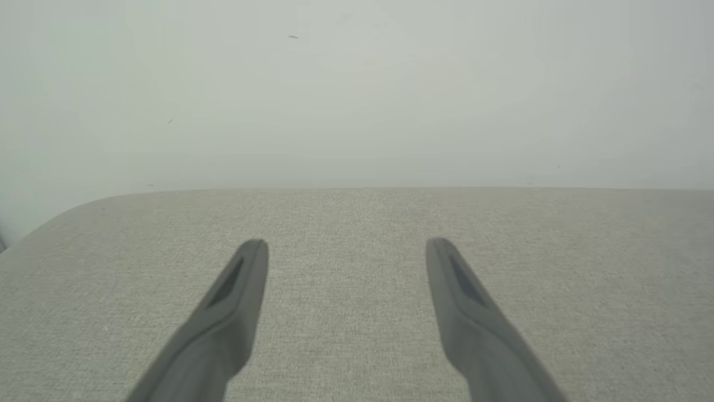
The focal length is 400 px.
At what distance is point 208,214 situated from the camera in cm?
44.2

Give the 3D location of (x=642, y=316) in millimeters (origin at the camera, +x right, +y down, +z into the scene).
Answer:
(203, 82, 272)

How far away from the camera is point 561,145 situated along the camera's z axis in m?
0.635

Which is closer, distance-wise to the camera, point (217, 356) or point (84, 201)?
point (217, 356)

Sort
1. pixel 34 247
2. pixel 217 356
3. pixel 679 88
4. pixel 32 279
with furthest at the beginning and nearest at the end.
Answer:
pixel 679 88 → pixel 34 247 → pixel 32 279 → pixel 217 356

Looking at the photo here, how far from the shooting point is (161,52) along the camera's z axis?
1.978 ft

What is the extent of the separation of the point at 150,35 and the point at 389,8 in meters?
0.349

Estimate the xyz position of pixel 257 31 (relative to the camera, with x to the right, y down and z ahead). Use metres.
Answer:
(-0.141, -0.242, 0.584)

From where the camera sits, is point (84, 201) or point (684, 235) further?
point (84, 201)

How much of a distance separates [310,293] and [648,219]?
35.0 centimetres

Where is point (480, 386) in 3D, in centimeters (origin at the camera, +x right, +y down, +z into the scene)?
(2.3, 3.4, 7.2)

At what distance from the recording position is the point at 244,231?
399 mm

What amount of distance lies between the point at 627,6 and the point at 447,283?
2.095ft

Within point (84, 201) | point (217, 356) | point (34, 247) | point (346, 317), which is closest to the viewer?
point (217, 356)

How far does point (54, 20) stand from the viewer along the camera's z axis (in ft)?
1.929

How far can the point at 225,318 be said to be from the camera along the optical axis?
7.8cm

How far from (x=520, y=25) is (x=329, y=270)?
454 millimetres

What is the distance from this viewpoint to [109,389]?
0.775 ft

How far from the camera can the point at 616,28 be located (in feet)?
1.819

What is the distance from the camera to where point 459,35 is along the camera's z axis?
1.871 feet

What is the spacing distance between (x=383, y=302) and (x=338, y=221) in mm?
136

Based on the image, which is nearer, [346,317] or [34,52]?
[346,317]
